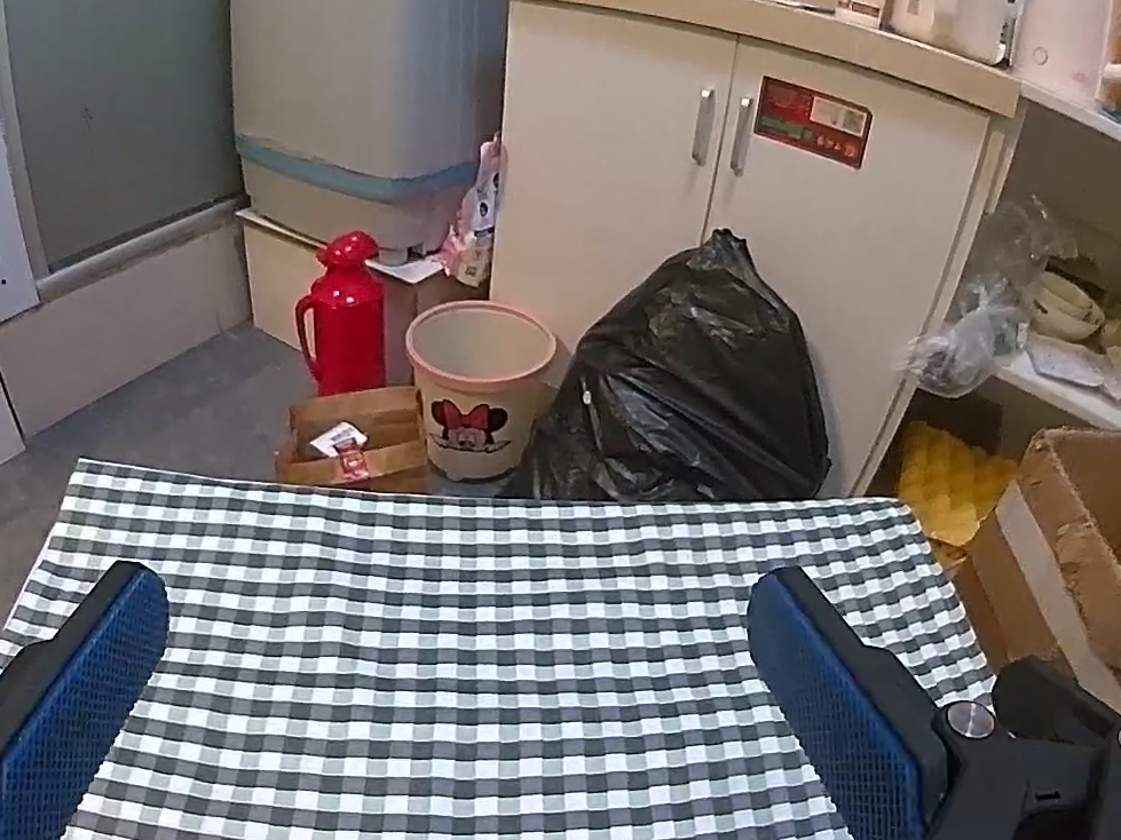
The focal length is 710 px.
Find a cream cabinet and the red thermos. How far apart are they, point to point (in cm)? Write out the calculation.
Cream cabinet: at (759, 204), depth ≈ 86.2 cm
Red thermos: at (344, 318), depth ≈ 111.4 cm
Offset across the image ≈ 59.8 cm
Depth offset = 111.4 − 86.2 = 25.2 cm
Straight-line distance = √(offset across the image² + depth offset²) = √(59.8² + 25.2²) = 64.9 cm
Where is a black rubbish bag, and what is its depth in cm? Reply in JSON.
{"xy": [685, 387], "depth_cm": 88.7}
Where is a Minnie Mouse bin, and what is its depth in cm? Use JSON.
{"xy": [481, 393], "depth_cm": 105.8}
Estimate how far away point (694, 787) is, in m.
0.280
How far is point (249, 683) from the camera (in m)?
0.323
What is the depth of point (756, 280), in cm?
83.6
